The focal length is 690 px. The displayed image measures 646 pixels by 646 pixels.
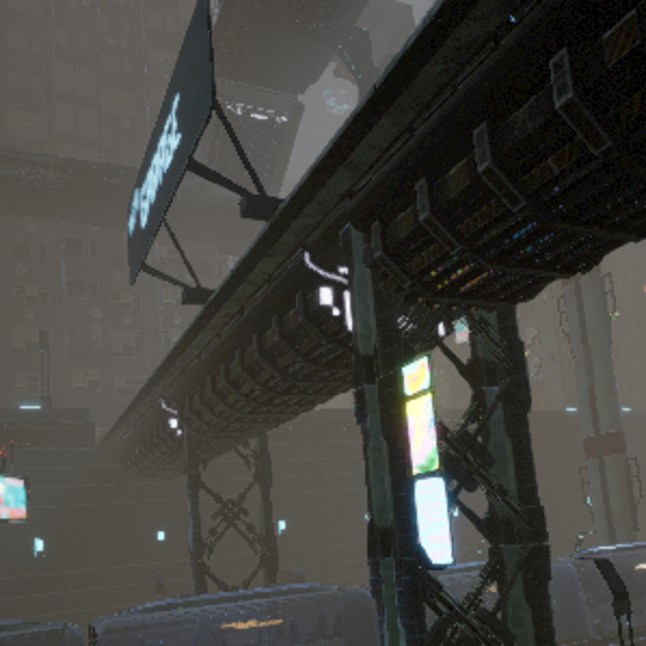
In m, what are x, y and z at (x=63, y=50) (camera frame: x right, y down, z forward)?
(-17.40, -17.80, 52.09)

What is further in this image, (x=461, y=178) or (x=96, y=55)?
(x=96, y=55)

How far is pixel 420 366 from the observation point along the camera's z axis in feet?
34.7

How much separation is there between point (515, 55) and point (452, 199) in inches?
76.0

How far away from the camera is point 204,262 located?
2091 inches

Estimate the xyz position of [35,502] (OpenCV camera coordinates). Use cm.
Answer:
(-1365, 876, 3283)

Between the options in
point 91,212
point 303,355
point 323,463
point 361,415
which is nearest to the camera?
point 361,415

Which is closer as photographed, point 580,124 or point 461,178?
point 580,124

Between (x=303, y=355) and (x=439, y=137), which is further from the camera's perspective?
(x=303, y=355)

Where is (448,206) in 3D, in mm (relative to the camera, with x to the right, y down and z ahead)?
(1710, -1474, 9583)

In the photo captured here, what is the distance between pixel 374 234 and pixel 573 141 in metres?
3.81

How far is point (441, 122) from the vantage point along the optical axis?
30.3ft

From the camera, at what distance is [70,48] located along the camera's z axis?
2060 inches

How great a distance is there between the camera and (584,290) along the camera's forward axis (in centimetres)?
3456

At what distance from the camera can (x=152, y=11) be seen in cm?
5609

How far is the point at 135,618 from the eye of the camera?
107ft

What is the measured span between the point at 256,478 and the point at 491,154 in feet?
58.5

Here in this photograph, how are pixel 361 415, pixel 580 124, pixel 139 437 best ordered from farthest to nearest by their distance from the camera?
pixel 139 437, pixel 361 415, pixel 580 124

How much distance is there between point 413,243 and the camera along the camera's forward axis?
34.9ft

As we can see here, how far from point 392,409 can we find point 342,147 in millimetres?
4002

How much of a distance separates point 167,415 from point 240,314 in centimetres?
988

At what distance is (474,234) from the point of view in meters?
9.67

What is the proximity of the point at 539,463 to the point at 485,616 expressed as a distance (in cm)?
3780
